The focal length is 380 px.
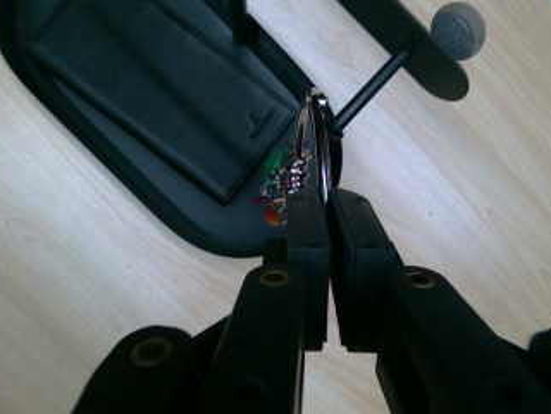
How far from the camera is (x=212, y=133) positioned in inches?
11.48

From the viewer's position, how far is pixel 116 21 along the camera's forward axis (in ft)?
0.937

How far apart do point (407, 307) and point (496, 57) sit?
34.3 centimetres

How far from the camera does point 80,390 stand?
0.315 m

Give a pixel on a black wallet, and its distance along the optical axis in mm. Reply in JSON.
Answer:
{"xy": [162, 88], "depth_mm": 290}

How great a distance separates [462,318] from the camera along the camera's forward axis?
0.060 meters

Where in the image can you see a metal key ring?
[317, 140]

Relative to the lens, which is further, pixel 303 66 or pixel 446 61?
pixel 303 66

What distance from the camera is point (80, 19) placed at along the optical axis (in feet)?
0.927

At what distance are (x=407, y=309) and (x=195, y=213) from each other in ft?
0.862

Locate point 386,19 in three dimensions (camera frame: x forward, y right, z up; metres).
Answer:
(0.130, 0.039, 0.066)

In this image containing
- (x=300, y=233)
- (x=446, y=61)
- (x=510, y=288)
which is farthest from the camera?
(x=510, y=288)

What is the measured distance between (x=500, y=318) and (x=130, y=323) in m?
0.325

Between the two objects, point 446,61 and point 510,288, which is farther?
point 510,288

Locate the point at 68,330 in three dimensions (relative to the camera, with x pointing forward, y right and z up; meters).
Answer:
(0.312, -0.169, -0.101)

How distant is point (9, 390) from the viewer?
1.027 feet

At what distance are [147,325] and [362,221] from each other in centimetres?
27.7

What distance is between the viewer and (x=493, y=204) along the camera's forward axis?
0.324 meters

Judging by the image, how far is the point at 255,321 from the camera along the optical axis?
0.061 m
